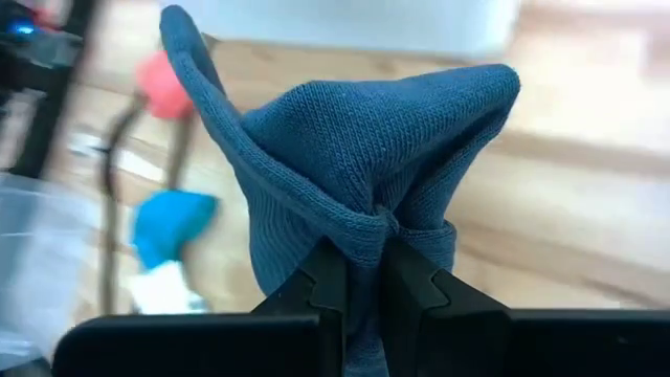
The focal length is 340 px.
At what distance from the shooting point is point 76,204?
476mm

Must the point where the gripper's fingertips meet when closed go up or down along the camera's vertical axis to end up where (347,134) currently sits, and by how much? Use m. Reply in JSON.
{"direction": "up", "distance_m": 0.031}

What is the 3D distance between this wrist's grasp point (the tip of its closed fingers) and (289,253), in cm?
2.5

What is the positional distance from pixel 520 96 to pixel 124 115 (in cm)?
47.5

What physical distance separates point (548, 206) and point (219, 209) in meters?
0.293

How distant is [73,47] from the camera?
0.531m

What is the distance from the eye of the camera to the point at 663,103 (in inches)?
8.10

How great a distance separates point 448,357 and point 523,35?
268 mm

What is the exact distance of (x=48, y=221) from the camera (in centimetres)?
49.9

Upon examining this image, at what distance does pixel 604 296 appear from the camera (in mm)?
204

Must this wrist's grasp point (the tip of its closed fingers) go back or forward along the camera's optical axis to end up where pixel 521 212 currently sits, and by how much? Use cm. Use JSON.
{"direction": "forward", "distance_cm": 12.2}

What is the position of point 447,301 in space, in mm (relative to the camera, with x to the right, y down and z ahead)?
(21, 21, 62)

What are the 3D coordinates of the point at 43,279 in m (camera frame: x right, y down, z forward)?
(-0.412, 0.133, 0.476)

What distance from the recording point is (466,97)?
0.303 feet

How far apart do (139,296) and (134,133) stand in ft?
0.690

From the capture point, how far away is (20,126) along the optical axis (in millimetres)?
584

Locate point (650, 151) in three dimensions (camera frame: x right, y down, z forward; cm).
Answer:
(19.4, -2.1, 20.5)

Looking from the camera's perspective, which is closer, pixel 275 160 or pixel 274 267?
pixel 275 160

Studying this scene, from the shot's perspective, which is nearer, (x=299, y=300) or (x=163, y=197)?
(x=299, y=300)

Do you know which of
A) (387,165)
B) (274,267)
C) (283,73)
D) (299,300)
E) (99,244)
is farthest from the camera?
(99,244)

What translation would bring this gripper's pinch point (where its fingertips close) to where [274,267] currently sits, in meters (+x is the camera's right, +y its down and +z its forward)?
(-0.031, 0.010, 0.007)

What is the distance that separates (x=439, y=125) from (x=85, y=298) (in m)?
0.517

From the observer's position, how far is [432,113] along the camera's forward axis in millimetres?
88

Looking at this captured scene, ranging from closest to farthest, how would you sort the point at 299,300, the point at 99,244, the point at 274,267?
the point at 299,300
the point at 274,267
the point at 99,244

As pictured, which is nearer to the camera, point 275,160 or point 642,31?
point 275,160

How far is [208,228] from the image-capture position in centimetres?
35.7

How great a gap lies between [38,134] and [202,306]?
1.392 ft
